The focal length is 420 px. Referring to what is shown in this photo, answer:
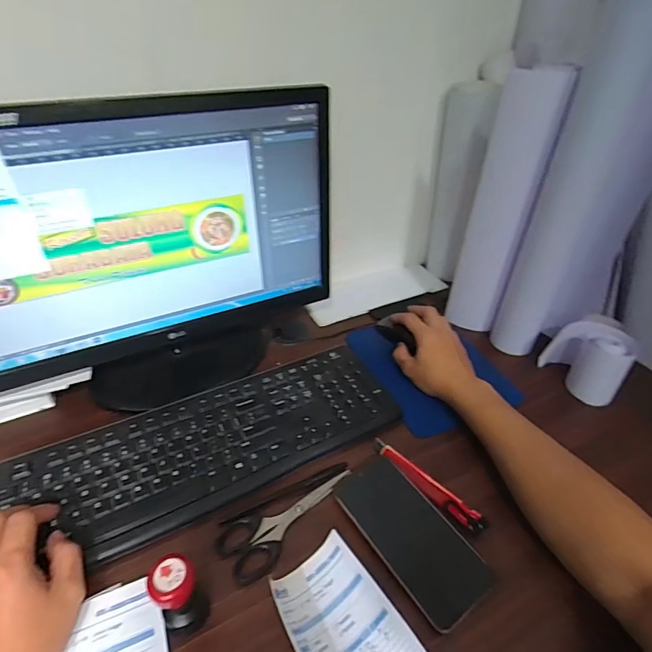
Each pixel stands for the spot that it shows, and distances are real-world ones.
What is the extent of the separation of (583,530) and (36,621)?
45.2 centimetres

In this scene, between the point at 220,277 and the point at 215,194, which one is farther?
the point at 220,277

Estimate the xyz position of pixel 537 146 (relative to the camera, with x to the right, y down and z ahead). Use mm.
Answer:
(250, -213, 496)

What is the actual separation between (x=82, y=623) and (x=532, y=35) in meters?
0.863

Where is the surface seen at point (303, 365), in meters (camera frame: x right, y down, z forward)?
(-0.032, 0.055, 0.585)

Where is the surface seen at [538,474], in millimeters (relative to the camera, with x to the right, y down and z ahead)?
(214, 150, 422)

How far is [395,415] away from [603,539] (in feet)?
0.777

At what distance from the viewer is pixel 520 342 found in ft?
2.083

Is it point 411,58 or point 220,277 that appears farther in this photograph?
point 411,58

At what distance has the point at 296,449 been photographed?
48.0 cm

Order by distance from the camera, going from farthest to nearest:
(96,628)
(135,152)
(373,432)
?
(373,432)
(135,152)
(96,628)

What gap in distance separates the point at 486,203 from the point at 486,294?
14.1cm

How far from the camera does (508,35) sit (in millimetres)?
615

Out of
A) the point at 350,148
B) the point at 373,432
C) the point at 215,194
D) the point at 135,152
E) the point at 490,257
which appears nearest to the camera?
the point at 135,152

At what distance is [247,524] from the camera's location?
0.421 metres

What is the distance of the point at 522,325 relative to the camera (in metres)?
0.621

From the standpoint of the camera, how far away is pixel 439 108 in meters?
0.647

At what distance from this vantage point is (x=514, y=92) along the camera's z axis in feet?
1.593

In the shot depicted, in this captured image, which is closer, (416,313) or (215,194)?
(215,194)

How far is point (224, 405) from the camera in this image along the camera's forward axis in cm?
52.1

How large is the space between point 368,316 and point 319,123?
1.047 feet

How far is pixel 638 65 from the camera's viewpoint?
1.334 feet

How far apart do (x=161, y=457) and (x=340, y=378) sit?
0.777 feet
